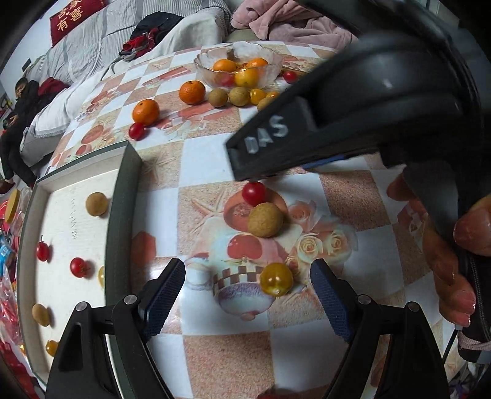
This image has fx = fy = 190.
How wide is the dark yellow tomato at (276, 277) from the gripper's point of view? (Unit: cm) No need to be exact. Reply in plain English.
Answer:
My estimate is 2 centimeters.
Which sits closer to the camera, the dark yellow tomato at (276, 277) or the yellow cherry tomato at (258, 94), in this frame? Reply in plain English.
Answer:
I'd say the dark yellow tomato.
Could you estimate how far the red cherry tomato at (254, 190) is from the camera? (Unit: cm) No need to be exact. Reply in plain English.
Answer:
It's roughly 14 centimeters from the lens.
